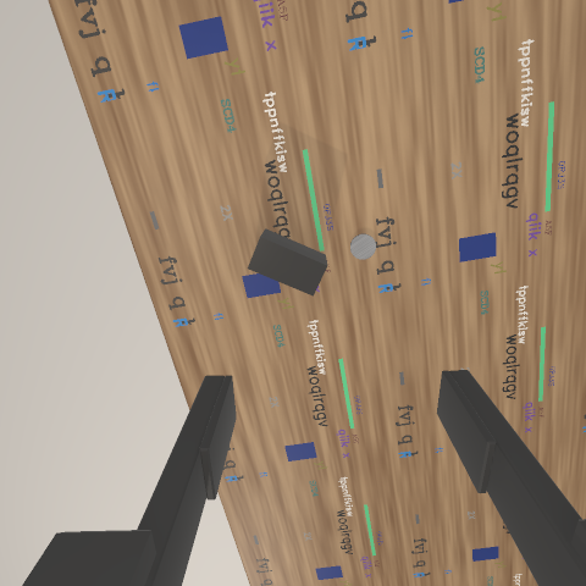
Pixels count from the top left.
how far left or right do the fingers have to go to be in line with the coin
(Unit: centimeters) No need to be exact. right by 3 cm
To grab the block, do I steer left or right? left
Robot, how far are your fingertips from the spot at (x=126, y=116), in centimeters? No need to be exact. 22 cm
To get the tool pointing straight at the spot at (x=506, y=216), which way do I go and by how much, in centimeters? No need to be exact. right by 13 cm, then up by 4 cm
